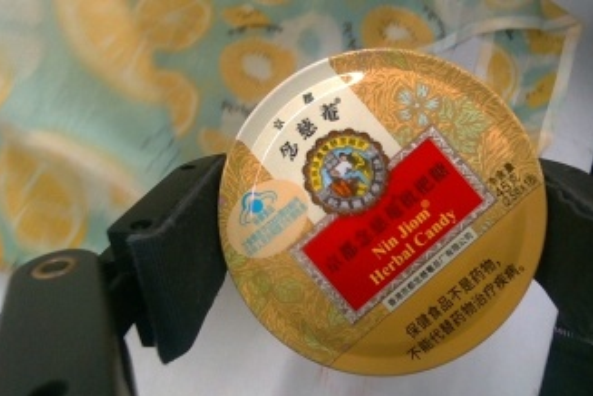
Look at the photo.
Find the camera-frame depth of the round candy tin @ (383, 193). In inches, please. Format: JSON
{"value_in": 3}
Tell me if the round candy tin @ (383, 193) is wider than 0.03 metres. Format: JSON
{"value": true}
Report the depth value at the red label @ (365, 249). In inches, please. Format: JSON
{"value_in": 3}
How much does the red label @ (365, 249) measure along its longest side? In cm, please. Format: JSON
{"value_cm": 3}
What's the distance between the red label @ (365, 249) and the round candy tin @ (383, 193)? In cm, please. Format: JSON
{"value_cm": 1}
